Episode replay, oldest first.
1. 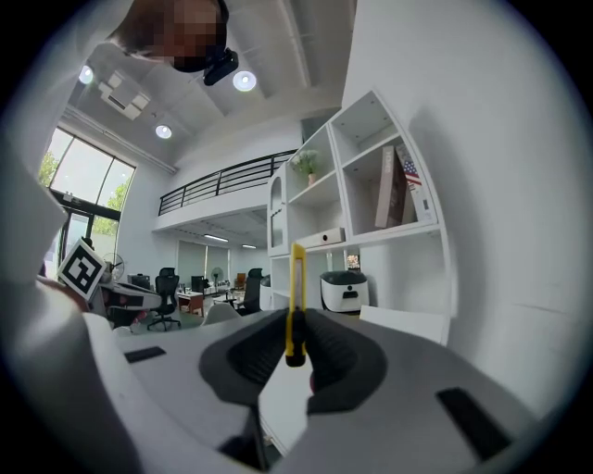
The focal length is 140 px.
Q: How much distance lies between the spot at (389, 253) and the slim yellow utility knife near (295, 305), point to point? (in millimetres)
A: 1225 millimetres
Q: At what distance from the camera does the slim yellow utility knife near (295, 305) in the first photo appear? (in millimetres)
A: 108 millimetres
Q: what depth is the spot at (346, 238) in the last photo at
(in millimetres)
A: 510 millimetres
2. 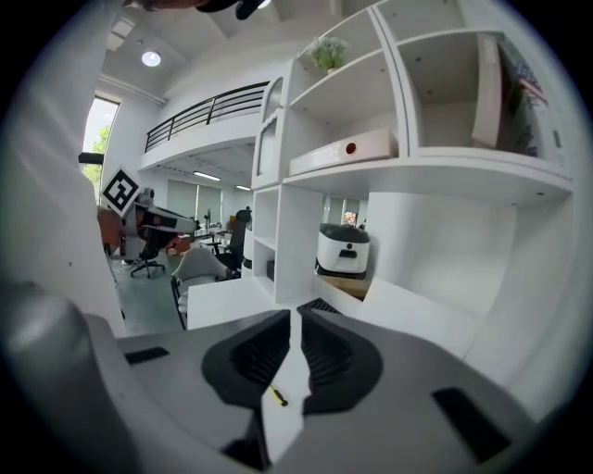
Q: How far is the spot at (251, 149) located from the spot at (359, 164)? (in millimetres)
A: 3275 millimetres
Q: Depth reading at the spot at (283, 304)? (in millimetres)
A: 592 millimetres
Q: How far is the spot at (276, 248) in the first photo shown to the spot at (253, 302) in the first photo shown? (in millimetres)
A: 1348 millimetres
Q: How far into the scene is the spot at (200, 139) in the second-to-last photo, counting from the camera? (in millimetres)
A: 3678 millimetres
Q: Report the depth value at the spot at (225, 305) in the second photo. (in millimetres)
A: 532 millimetres
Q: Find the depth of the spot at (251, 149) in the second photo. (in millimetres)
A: 2709 millimetres
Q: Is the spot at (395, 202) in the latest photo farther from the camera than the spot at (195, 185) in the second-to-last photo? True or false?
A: False
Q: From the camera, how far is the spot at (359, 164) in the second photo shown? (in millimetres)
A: 247 millimetres
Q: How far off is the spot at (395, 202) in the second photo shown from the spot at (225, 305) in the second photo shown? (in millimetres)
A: 1301 millimetres
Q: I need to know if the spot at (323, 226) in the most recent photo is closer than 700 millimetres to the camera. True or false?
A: False
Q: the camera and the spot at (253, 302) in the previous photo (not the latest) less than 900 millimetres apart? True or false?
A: False
